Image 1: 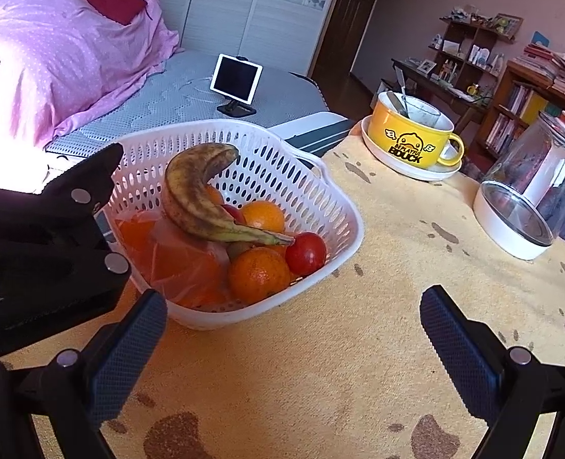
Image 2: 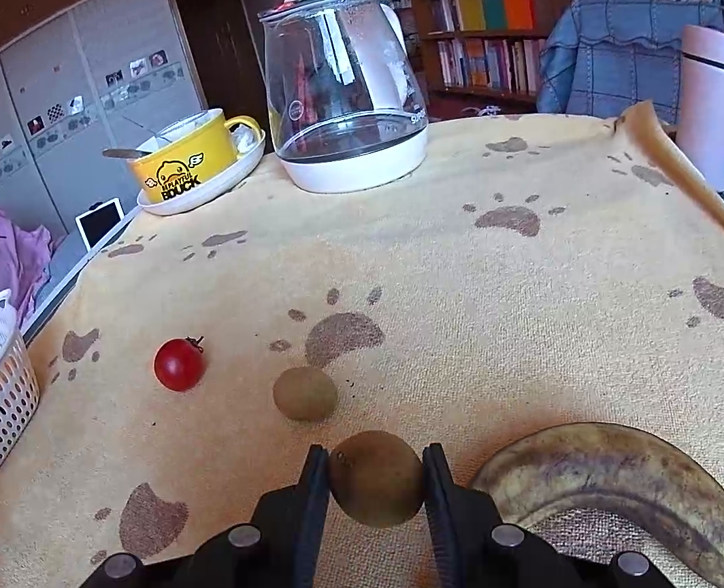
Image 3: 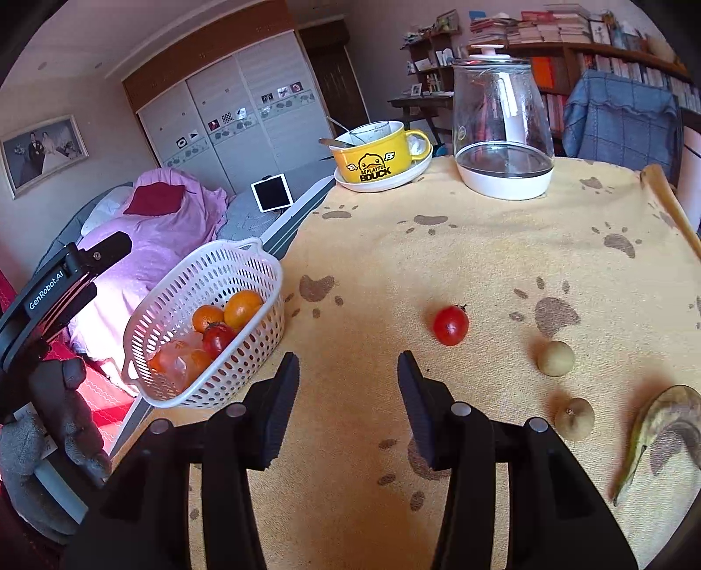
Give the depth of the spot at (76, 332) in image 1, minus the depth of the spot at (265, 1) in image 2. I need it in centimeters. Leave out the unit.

-354.0

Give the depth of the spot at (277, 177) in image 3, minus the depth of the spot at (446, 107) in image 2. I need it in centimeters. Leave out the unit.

-39.7

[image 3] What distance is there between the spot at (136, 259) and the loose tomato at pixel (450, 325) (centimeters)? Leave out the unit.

125.8

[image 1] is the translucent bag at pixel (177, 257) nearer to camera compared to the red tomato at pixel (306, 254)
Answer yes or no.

yes

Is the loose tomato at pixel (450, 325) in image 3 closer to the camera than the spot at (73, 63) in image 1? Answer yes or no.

yes

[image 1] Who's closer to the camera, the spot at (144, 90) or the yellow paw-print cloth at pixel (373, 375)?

yellow paw-print cloth at pixel (373, 375)

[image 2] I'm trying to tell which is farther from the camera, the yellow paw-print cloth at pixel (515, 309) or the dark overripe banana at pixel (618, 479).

yellow paw-print cloth

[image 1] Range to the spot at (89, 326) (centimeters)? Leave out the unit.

17.3

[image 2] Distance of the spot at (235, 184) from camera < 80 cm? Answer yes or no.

yes

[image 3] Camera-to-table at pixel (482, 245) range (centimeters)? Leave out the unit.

24.6

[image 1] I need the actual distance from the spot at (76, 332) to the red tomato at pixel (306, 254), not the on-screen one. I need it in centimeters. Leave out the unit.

16.3

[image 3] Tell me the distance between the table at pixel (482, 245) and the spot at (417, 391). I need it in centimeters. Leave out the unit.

21.1

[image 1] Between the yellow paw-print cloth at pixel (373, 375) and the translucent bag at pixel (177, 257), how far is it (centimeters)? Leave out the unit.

15.8

